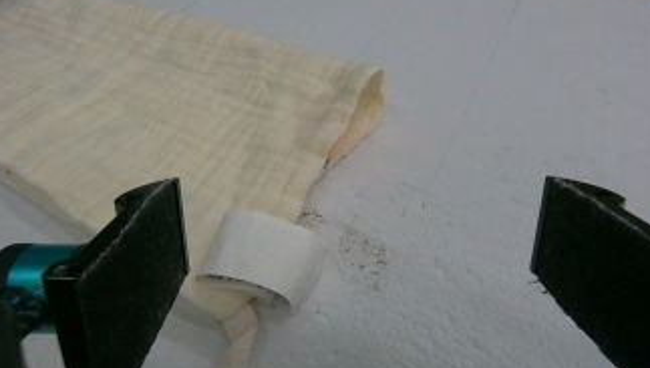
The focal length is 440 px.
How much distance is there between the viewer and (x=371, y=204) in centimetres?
18.7

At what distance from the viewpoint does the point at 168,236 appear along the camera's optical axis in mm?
92

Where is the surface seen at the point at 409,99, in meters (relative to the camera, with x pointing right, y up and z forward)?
(0.045, 0.045, 0.235)

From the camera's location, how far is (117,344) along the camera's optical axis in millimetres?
70

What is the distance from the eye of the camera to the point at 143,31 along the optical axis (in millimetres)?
282

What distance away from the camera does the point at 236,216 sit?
0.170 meters

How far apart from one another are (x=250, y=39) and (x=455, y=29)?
13.2cm

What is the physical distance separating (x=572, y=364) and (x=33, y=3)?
1.273 ft

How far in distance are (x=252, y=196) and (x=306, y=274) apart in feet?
0.157

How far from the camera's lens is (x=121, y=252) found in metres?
0.073

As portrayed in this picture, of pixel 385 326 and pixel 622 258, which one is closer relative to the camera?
pixel 622 258

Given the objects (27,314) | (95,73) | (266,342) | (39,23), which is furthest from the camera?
(39,23)

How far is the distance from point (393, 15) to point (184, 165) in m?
0.181

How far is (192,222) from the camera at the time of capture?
0.181 meters

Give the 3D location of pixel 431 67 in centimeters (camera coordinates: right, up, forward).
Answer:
(6.2, 6.8, 25.5)

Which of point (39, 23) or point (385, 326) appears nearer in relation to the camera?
point (385, 326)

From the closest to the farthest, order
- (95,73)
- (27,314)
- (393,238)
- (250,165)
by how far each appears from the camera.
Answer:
(27,314), (393,238), (250,165), (95,73)

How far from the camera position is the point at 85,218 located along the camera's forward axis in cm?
17.9

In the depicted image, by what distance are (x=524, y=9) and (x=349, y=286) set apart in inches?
9.73

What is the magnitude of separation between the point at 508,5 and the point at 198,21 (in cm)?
21.0

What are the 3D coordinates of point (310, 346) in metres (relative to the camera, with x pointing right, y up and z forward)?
(-0.005, -0.055, 0.146)

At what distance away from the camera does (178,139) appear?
21.5cm

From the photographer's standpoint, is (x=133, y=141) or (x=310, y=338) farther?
(x=133, y=141)
